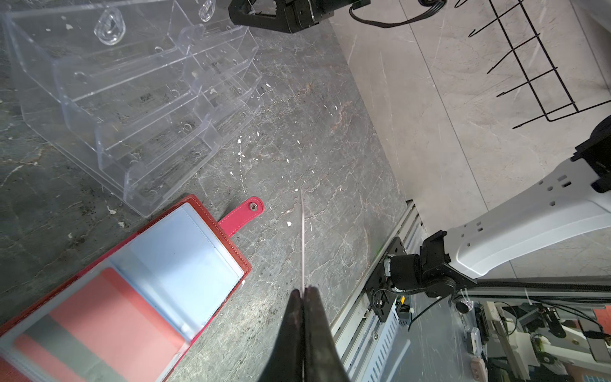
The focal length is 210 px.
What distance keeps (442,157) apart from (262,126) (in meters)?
0.55

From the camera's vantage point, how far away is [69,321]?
5.80 inches

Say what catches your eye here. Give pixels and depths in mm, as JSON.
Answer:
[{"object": "pale blue sleeves", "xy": [185, 261], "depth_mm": 203}]

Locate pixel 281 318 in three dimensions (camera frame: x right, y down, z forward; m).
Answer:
(-0.029, 0.157, 0.263)

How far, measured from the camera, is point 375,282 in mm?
410

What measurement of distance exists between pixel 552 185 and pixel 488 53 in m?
0.41

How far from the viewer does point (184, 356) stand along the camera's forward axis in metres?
0.19

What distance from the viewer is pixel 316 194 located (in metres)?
0.38

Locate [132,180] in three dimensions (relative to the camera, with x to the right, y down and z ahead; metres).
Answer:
(-0.162, 0.000, 0.200)

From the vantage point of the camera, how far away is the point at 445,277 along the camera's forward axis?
1.205 ft

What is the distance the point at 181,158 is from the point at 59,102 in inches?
3.87

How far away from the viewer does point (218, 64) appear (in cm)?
31.0

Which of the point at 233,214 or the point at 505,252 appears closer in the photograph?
the point at 233,214

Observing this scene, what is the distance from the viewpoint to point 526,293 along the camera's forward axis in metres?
0.56

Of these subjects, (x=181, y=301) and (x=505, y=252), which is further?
(x=505, y=252)

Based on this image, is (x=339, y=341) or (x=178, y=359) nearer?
(x=178, y=359)

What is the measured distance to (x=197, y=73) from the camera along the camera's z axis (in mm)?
281

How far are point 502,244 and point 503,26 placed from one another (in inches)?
18.97
